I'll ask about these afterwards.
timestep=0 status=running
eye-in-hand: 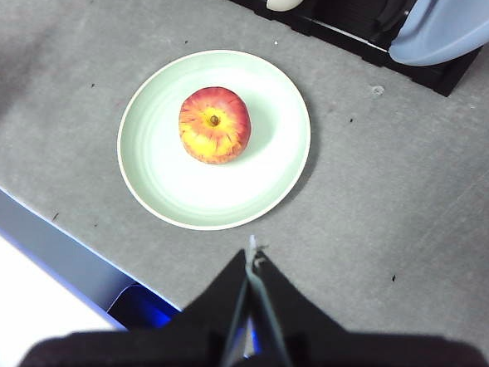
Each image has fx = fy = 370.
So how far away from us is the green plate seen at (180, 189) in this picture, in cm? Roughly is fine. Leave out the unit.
39
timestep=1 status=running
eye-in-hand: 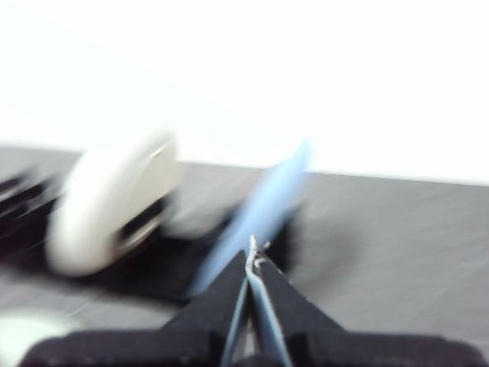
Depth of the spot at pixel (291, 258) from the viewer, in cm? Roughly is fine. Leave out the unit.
46
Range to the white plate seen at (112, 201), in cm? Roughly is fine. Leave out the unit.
35
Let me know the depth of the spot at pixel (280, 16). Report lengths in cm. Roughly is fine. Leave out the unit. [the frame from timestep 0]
44
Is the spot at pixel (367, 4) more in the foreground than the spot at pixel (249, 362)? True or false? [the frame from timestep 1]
false
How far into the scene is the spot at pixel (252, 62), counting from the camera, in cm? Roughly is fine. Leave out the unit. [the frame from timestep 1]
69
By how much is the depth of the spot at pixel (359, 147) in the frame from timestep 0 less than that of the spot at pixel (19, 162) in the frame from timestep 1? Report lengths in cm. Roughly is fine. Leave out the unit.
45
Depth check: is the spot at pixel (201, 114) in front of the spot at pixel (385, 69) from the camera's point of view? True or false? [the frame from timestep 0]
true
